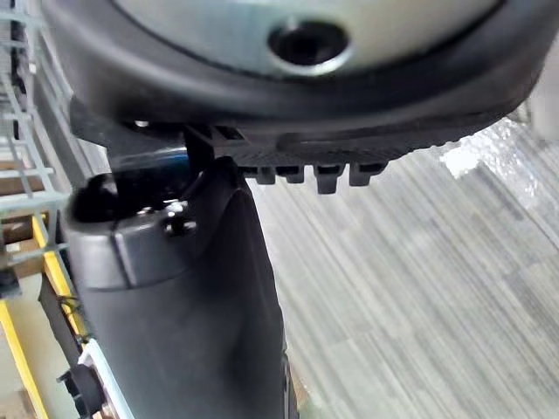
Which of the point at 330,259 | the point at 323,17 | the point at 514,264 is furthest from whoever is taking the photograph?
the point at 330,259

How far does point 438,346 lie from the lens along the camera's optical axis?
27.74 inches

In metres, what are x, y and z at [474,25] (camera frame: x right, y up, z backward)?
(0.030, 0.030, -0.041)

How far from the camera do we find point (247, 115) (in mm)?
51

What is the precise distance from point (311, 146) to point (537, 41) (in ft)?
0.153

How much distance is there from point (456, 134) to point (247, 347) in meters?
0.075

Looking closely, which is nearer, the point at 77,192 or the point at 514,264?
the point at 77,192

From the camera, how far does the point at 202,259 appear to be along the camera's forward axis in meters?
0.054

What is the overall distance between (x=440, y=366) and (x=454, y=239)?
36.6 centimetres

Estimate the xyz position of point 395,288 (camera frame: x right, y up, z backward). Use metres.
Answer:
(0.310, -0.210, -0.745)

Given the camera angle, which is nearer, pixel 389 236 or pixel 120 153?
pixel 120 153

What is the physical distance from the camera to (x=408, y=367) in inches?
30.52

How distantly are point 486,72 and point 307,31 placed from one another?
1.26 inches

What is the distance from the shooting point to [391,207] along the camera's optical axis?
702mm

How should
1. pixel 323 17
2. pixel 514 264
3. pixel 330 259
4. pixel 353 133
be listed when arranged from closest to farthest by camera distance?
pixel 323 17
pixel 353 133
pixel 514 264
pixel 330 259

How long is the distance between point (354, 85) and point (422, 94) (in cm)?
1.3

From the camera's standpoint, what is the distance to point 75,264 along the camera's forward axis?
5.1 centimetres

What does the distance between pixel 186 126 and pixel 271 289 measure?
5.2 cm

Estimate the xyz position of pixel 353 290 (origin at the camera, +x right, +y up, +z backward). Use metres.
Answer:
(0.212, -0.239, -0.824)

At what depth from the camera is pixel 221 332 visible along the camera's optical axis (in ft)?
0.204

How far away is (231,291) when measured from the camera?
0.204ft

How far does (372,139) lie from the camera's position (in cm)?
6.5

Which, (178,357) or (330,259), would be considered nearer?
(178,357)
